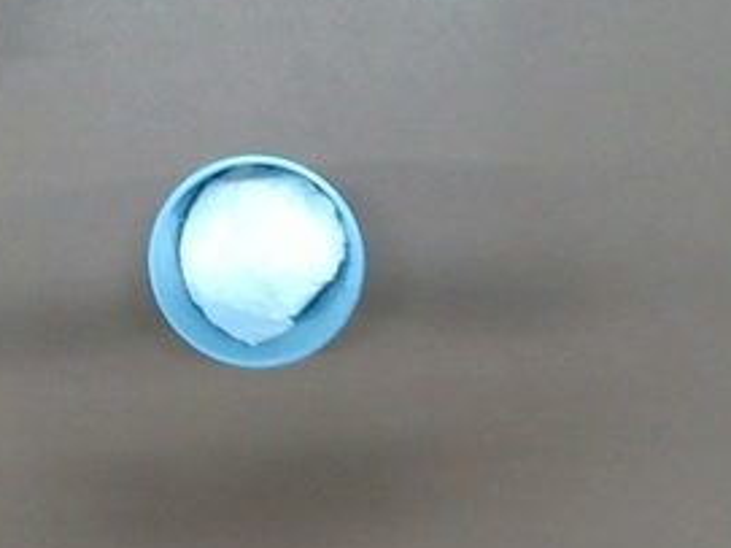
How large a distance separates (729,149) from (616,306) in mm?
86

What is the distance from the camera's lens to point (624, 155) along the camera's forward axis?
1.624 ft

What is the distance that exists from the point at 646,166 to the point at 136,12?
24.1 centimetres

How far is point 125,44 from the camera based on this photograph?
18.42 inches

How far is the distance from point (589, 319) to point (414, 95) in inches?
5.26

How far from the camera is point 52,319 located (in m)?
0.484

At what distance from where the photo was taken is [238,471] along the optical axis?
0.504 m

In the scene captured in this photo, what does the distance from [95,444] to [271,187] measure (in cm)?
16.3

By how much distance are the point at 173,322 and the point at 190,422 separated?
4.20 inches

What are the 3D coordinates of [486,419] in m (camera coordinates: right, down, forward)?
(0.057, 0.071, 0.509)

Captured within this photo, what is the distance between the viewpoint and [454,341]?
0.502m

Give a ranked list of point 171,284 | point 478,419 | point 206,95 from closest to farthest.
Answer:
point 171,284 < point 206,95 < point 478,419

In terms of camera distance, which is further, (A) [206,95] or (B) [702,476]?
(B) [702,476]

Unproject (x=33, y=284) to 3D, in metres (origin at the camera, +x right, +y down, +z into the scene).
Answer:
(-0.157, 0.005, 0.481)

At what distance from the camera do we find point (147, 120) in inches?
18.65

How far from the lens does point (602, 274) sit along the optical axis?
503 mm

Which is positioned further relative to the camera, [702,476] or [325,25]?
[702,476]

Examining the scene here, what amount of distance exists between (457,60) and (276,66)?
0.081 metres

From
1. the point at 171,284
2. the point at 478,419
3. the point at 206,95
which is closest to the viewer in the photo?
the point at 171,284

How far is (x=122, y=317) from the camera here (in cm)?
48.7

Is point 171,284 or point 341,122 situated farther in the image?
point 341,122

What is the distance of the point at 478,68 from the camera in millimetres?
483

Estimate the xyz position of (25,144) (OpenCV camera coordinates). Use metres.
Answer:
(-0.156, -0.059, 0.471)
